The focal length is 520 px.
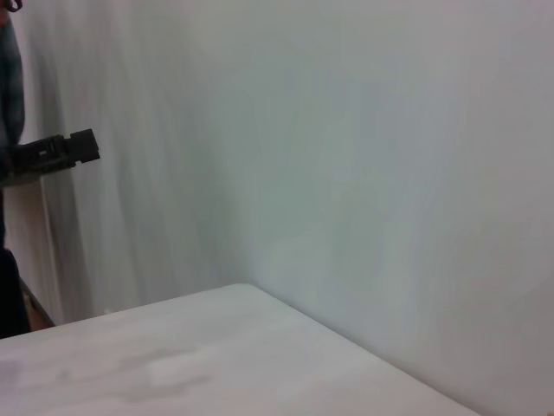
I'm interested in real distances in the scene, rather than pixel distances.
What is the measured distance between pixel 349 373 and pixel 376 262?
0.13 meters

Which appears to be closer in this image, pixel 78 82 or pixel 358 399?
pixel 358 399

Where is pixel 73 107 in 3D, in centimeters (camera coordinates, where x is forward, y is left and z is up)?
(149.3, 59.2, 28.9)

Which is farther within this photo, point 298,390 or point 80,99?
point 80,99

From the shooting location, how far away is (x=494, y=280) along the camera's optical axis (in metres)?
0.49

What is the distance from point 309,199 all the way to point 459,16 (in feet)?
0.97

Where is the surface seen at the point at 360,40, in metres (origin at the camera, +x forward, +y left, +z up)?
(0.581, -0.086, 0.186)

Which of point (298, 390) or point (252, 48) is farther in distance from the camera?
point (252, 48)

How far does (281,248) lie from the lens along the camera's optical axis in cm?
76.3

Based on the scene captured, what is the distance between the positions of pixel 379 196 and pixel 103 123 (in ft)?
3.03

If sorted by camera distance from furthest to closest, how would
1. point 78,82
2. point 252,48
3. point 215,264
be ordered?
point 78,82
point 215,264
point 252,48

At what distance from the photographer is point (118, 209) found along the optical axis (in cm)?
131.0

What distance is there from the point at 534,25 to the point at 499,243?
18.7cm

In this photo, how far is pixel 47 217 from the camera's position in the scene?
1945 mm

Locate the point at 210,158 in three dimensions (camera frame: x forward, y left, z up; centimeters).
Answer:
(89.7, 12.3, 8.8)

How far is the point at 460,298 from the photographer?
1.711 feet

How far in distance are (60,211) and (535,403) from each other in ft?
5.41

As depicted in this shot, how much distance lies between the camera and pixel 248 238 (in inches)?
32.82

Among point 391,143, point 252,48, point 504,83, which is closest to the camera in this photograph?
point 504,83

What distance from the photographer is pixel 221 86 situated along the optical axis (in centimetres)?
83.4

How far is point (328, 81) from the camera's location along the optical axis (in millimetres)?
632

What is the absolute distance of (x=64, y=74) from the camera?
1.51m

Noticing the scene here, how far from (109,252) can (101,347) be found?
802 millimetres
